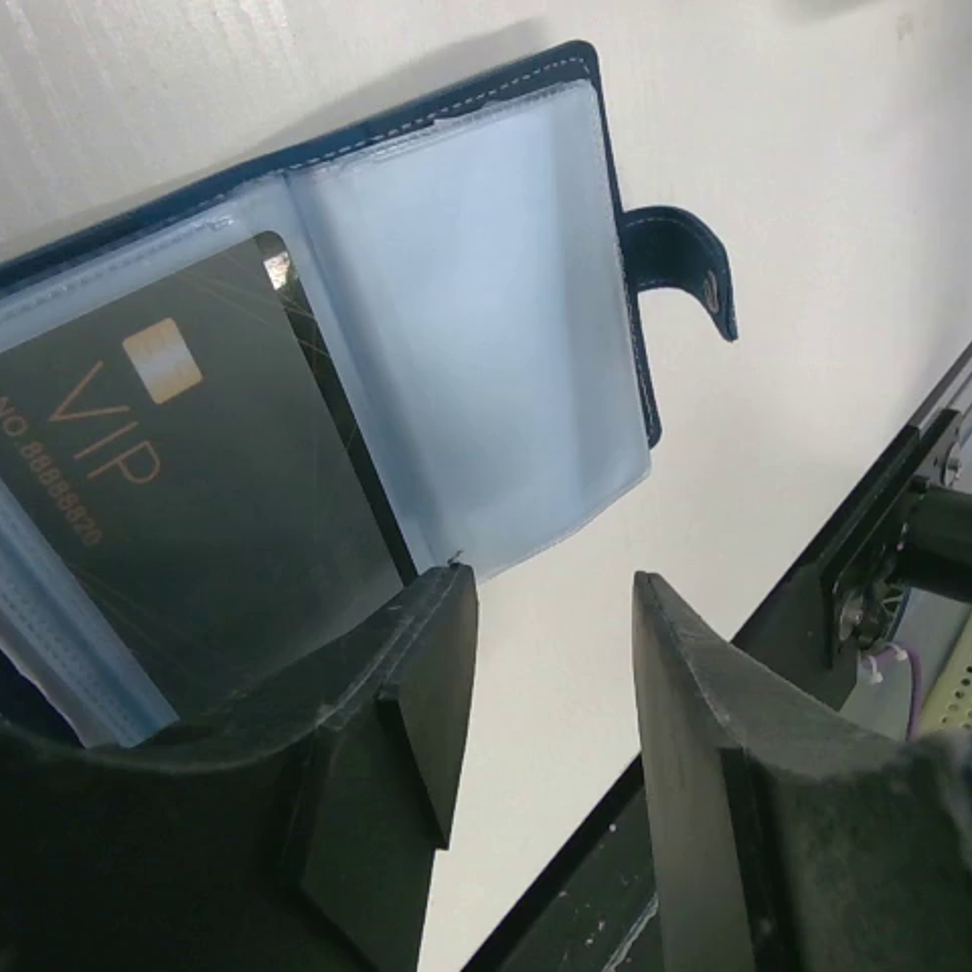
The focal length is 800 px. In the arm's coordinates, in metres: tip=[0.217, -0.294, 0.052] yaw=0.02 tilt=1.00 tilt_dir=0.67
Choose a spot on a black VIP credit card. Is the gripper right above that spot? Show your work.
Black VIP credit card: pixel (171, 434)
Where the gripper would land: (429, 533)
Offset right in the image ~ -0.049 m
Offset up in the image ~ 0.033 m
Image right, in the arm's axes = (cos(yaw), sin(yaw)) = (cos(0.02), sin(0.02)) = (1.000, 0.020)
Image up, in the arm's axes = (-sin(yaw), cos(yaw)) = (-0.020, 1.000)
Move = offset right * image right + offset up * image up = -0.049 * (1.000, 0.020) + 0.033 * (-0.020, 1.000) = (-0.050, 0.032) m
Target = tip + move = (0.217, -0.294) + (-0.050, 0.032) = (0.167, -0.262) m
Length of the move = sqrt((-0.050)**2 + 0.032**2) = 0.059 m
Lined up (within 0.02 m)? 0.059 >= 0.02, so no
